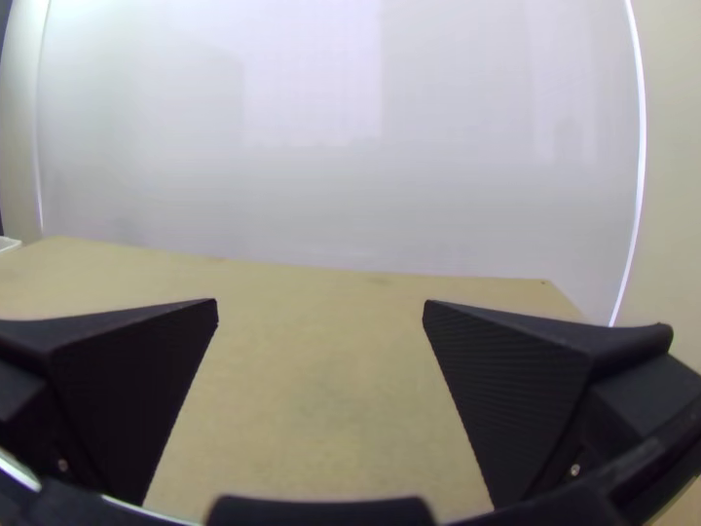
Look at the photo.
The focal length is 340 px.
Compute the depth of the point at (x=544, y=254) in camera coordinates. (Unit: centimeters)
63.3 centimeters from the camera.
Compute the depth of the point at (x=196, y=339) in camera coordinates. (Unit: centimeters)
9.0 centimeters from the camera.
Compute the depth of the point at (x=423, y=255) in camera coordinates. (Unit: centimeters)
67.5 centimeters from the camera.
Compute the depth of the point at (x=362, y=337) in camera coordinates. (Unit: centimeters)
37.6 centimeters from the camera.
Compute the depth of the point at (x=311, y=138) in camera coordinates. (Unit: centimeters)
63.6 centimeters from the camera.
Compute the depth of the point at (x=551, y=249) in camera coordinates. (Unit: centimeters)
62.7 centimeters from the camera.
